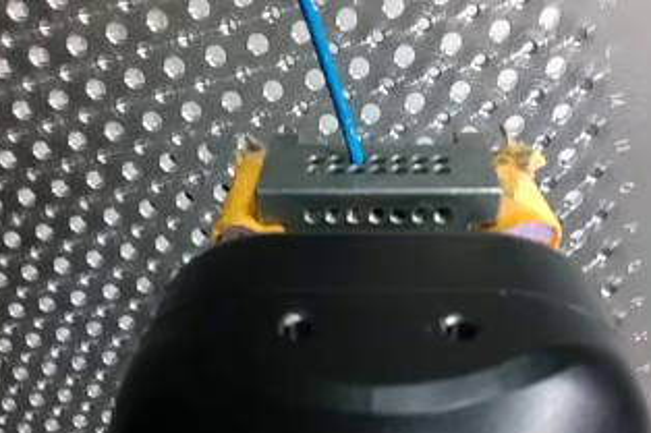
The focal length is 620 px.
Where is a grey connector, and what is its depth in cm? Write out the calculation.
Position in the image: (374, 204)
Edge pixels: (257, 186), (498, 182)
Size in pixels = sqrt((498 - 257)^2 + (186 - 182)^2) = 241 px
Real size: about 4.6 cm
Distance from the camera = focal length * real size / size in pixels = 620 * 4.6 / 241 = 11.8 cm
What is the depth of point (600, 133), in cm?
27.3
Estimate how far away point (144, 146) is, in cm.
30.1
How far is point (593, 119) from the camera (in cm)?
27.1
